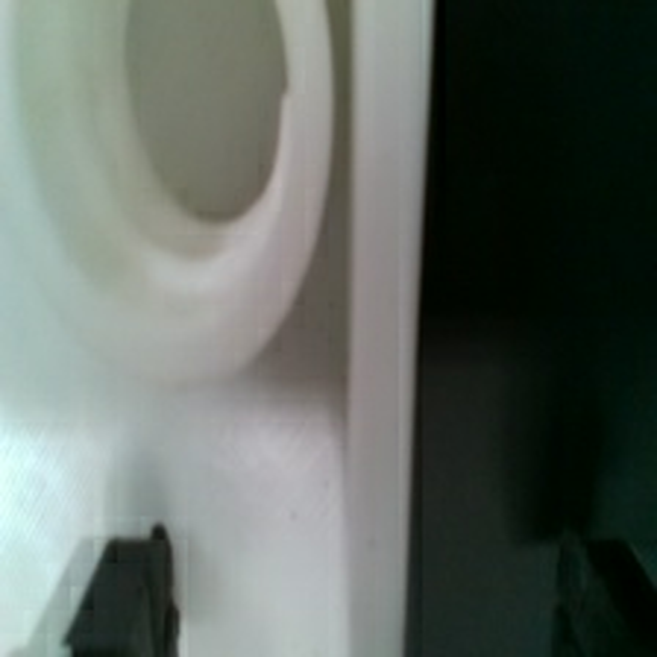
Question: distance from camera to pixel (365, 403) (meters)? Answer in JSON.
Answer: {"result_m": 0.084}

Question: distance from camera to pixel (318, 605) (meters)? Answer in JSON.
Answer: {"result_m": 0.092}

Question: distance from camera to pixel (582, 148) (meters)? Answer in JSON.
Answer: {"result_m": 0.076}

Question: distance from camera to pixel (321, 227) (meters)? Answer in JSON.
Answer: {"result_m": 0.077}

